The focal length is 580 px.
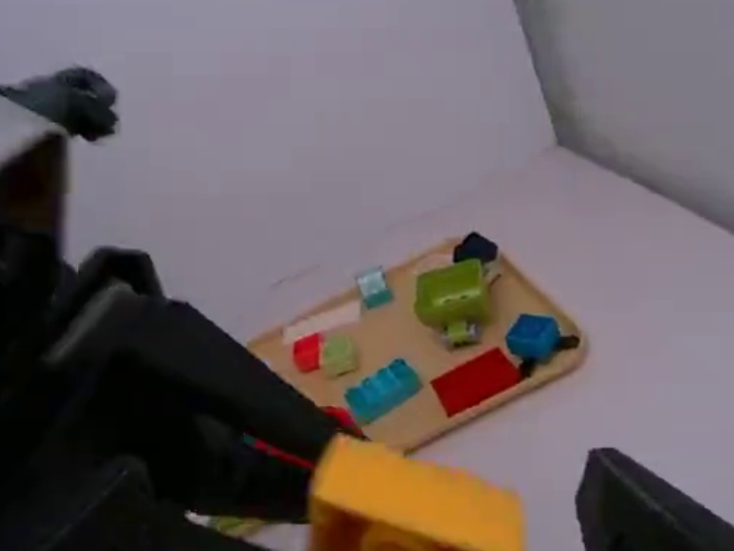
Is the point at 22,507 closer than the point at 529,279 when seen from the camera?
Yes

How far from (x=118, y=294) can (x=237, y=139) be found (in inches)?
24.41

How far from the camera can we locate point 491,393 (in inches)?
17.76

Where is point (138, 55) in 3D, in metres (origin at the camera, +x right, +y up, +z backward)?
(-0.263, 0.253, -0.659)

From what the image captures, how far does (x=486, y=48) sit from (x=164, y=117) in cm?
40.7

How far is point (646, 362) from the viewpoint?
431mm

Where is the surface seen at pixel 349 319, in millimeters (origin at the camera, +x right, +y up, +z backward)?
(-20, -49, -640)

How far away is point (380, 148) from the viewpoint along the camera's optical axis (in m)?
0.757

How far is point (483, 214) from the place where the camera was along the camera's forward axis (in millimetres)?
727

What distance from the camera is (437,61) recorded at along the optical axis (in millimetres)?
723

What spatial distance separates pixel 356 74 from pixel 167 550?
68.2 centimetres

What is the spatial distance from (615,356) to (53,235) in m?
0.428

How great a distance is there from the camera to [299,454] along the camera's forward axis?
12.3 cm

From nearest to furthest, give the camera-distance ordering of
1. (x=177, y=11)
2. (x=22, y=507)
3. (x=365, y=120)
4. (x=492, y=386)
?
(x=22, y=507) → (x=492, y=386) → (x=177, y=11) → (x=365, y=120)

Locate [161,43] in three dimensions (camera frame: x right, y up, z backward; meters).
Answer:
(-0.236, 0.266, -0.659)

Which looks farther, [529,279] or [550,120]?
[550,120]

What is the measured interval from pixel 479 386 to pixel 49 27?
1.949 ft

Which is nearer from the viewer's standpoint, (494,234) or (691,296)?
(691,296)

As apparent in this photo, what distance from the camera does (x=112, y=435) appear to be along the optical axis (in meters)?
0.125

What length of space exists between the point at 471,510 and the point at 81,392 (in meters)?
0.078

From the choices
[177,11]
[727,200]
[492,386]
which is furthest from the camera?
[177,11]

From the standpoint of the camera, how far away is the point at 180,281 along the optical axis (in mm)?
785

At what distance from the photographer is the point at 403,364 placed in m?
0.515
